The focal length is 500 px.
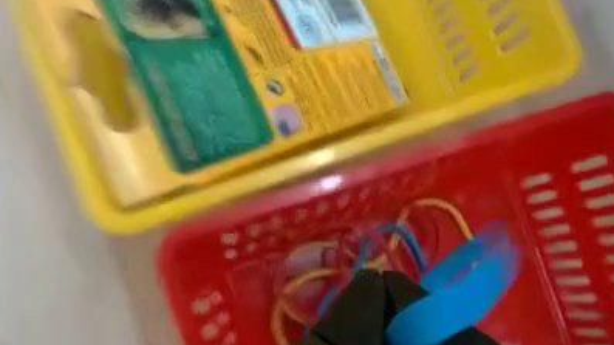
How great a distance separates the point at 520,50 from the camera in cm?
17.5

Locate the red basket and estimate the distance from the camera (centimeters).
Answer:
(613, 248), 17.1 centimeters

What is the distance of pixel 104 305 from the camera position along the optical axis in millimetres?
171

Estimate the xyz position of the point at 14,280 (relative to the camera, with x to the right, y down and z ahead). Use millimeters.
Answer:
(-96, 36, 167)

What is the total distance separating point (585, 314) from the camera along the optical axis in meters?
0.188

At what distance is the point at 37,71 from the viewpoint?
0.126 meters

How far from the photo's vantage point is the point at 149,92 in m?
0.137

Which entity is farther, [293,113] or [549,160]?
[549,160]

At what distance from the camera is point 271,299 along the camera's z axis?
175 mm

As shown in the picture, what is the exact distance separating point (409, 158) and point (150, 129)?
70 millimetres

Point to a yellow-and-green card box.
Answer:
(232, 39)

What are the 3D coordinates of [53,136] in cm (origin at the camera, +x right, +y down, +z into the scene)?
(-8.7, -1.2, 17.9)

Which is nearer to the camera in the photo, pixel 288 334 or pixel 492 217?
pixel 288 334

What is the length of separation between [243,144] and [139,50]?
37 mm

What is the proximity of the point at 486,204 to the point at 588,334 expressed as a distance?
0.065 m

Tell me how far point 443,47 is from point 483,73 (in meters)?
0.022

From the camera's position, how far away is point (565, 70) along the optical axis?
15.7cm

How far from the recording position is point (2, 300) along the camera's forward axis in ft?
0.542

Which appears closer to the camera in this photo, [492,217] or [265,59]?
[265,59]

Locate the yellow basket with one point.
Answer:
[497, 10]
